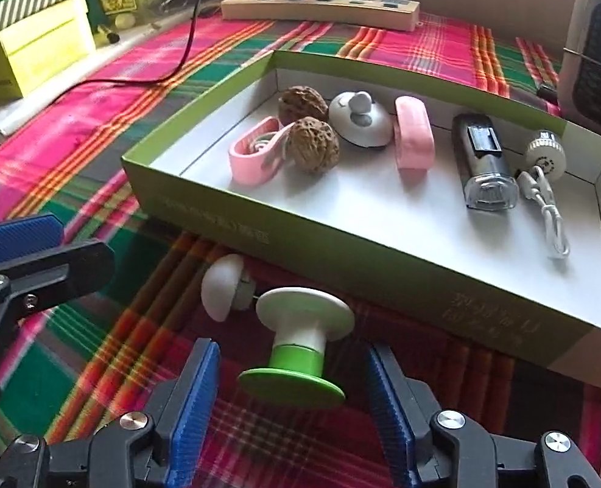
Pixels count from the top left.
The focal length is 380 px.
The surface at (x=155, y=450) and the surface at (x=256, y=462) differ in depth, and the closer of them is the surface at (x=155, y=450).
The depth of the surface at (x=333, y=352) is 13.4 centimetres.
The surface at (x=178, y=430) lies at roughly 7.3 centimetres from the camera.
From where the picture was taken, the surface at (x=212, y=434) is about 11.5 centimetres away.
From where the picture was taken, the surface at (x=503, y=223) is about 16.9 centimetres away.
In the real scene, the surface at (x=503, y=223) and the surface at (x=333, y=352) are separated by 10.9 centimetres, point to point.
